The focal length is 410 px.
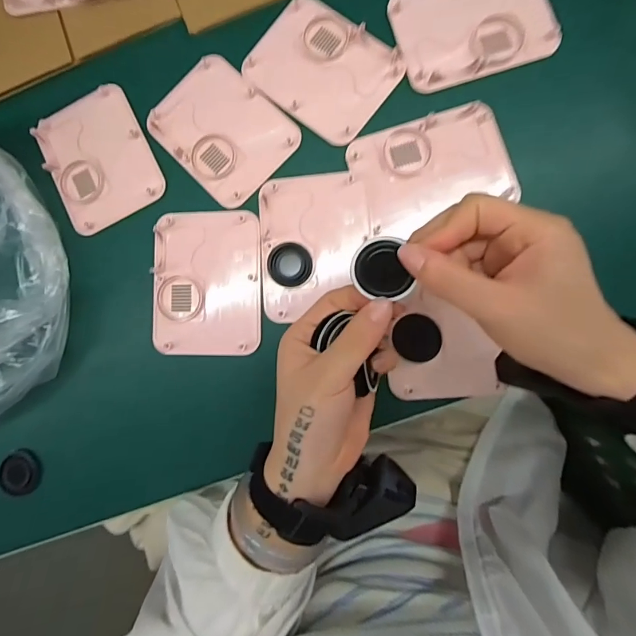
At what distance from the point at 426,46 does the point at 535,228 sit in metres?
0.234

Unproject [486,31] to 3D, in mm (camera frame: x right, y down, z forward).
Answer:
(145, -250, 336)

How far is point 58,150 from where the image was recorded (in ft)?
1.146

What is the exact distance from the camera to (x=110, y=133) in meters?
0.347

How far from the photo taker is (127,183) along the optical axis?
0.351 m

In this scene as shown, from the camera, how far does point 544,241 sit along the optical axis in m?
0.208

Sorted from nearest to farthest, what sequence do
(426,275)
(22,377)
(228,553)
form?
(426,275) → (228,553) → (22,377)

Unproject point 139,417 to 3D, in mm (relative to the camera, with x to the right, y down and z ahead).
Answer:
(-290, 153, 662)

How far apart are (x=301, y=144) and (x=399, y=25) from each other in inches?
5.37

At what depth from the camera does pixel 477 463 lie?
0.454 m

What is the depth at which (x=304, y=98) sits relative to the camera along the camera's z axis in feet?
1.121

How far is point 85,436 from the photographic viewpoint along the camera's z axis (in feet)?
1.935

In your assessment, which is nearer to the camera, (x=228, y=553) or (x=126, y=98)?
(x=228, y=553)

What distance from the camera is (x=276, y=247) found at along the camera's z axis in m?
0.349

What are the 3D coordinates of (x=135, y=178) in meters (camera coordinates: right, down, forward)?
(-0.171, -0.131, 0.349)

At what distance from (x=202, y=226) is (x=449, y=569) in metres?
0.343

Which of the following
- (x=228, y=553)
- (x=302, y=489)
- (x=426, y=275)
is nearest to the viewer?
(x=426, y=275)

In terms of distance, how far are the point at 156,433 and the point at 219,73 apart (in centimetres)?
56.2

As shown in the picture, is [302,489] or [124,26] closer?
[302,489]

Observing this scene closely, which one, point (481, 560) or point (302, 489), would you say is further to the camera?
point (481, 560)

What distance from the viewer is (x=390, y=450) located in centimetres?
48.7

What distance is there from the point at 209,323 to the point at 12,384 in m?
0.169

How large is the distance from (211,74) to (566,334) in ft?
1.120
